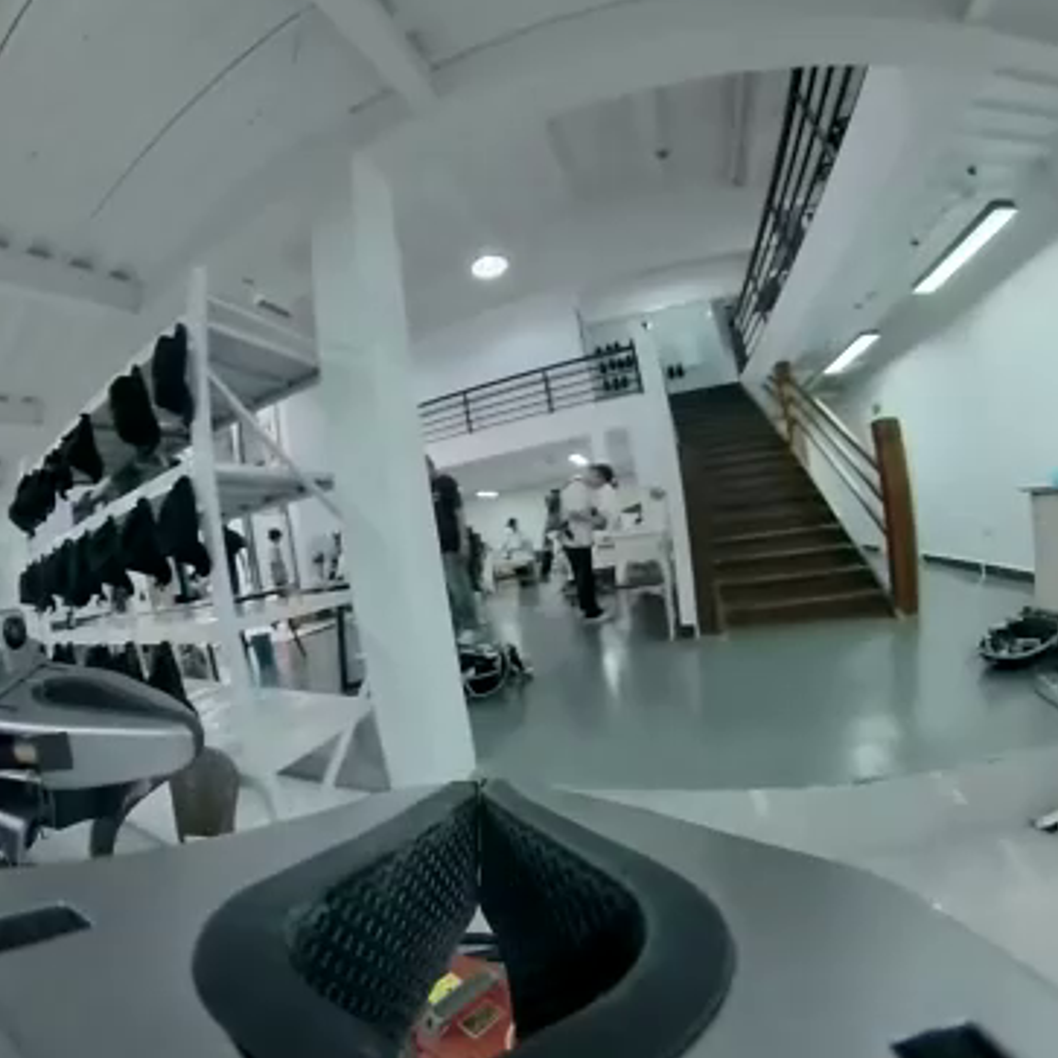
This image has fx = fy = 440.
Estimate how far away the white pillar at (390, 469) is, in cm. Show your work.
Actual span: about 29.9 cm
Opposite edges: (335, 478), (425, 465)
Span in the image = sqrt((425 - 335)^2 + (478 - 465)^2) = 91 px
Depth = focal length * actual span / span in the image = 440 * 29.9 / 91 = 144.6 cm
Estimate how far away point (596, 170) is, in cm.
416.3
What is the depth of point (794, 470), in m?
3.720
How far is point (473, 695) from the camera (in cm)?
231.0
